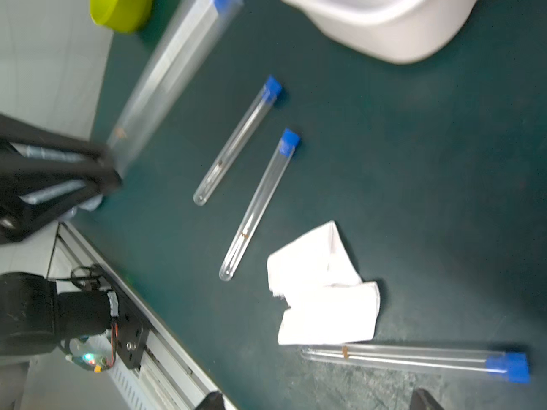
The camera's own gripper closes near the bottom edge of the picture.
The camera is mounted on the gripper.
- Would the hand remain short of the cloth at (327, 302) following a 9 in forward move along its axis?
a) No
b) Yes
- a) No
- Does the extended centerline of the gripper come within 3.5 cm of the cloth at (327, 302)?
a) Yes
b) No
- b) No
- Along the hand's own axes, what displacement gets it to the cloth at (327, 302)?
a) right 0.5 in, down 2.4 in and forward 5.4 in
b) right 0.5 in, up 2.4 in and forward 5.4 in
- a) right 0.5 in, down 2.4 in and forward 5.4 in
